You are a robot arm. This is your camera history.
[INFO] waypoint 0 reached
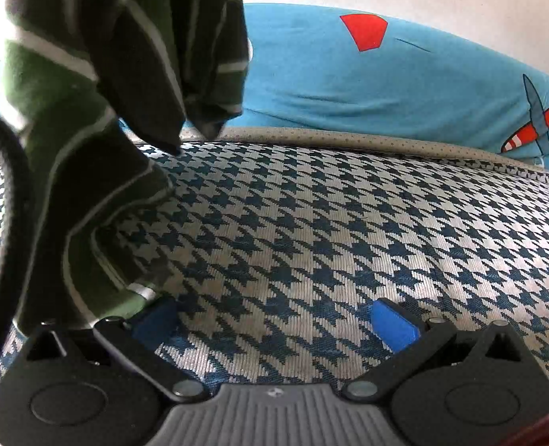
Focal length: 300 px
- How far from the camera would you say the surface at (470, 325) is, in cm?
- Roughly 16.2 cm from the viewpoint.
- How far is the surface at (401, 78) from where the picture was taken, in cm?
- The camera is 25.3 cm from the surface at (401, 78).
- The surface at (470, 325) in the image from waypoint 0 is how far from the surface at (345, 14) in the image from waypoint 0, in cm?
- Around 29.9 cm, point to point.
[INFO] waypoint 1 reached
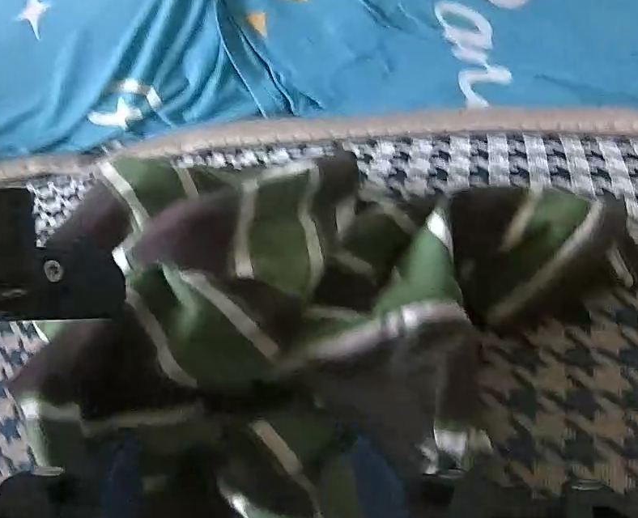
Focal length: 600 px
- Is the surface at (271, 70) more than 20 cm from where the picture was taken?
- yes
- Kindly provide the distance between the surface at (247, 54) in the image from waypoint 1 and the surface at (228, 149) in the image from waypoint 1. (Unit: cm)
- About 7.0 cm, straight-line.
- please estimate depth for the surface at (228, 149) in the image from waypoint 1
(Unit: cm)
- 42.5 cm or so.
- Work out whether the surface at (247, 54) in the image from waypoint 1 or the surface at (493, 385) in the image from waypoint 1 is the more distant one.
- The surface at (247, 54) in the image from waypoint 1 is the farther one.
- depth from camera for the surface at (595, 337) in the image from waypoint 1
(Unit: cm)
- It's roughly 24.3 cm from the lens.
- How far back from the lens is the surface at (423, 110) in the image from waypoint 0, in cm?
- Roughly 26.1 cm from the viewpoint.
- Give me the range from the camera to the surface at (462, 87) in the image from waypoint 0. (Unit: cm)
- Close to 24.6 cm.
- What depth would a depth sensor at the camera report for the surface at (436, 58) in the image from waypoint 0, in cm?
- Its depth is about 24.0 cm.
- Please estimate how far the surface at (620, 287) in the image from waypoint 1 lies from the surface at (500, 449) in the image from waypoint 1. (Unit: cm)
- Roughly 10.2 cm.
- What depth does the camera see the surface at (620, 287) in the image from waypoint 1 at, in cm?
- The surface at (620, 287) in the image from waypoint 1 sits about 25.9 cm away.
